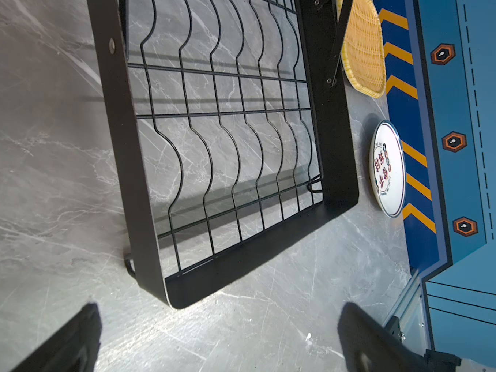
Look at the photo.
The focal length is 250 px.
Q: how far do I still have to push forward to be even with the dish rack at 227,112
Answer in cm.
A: About 21 centimeters, forward only.
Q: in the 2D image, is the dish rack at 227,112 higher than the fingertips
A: Yes.
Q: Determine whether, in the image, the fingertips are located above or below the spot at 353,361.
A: In the image, the fingertips are above the spot at 353,361.
